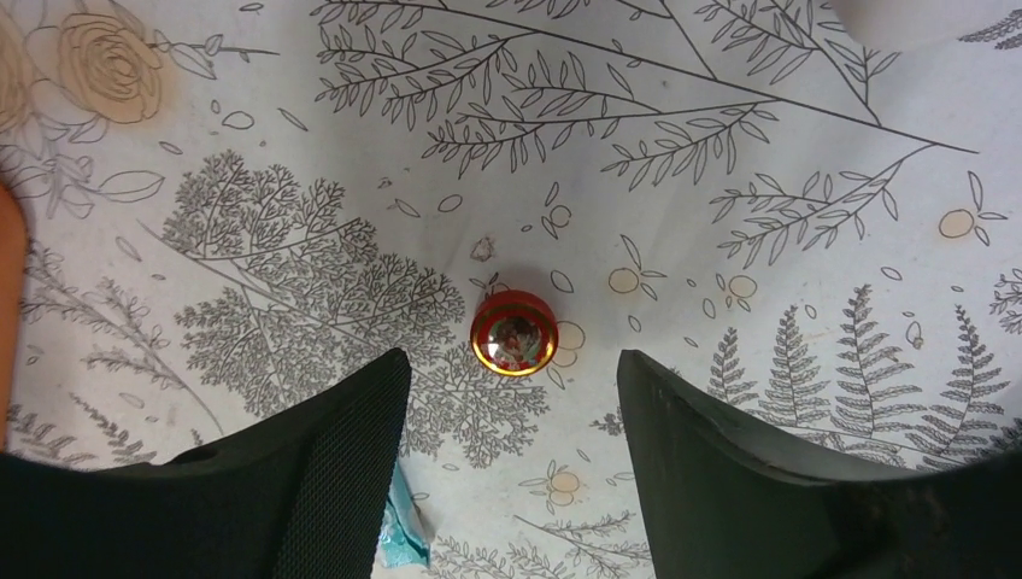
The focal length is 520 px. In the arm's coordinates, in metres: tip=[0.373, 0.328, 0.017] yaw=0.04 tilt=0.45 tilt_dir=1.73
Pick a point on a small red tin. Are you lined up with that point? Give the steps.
Small red tin: pixel (516, 335)
Going straight down, the gripper lands at: (514, 353)
Error right in the picture ≈ 0.001 m
Error up in the picture ≈ 0.005 m
Picture right, in the arm's axes = (cos(yaw), sin(yaw)) = (cos(0.04), sin(0.04)) = (0.999, 0.040)
Picture up, in the arm's axes = (-sin(yaw), cos(yaw)) = (-0.040, 0.999)
Move = error right * picture right + error up * picture up = 0.001 * (0.999, 0.040) + 0.005 * (-0.040, 0.999) = (0.001, 0.005) m
Goal = tip + move = (0.373, 0.328) + (0.001, 0.005) = (0.374, 0.333) m
Length of the move = sqrt(0.001^2 + 0.005^2) = 0.005 m
Lined up (within 0.02 m)? 0.005 < 0.02, so yes
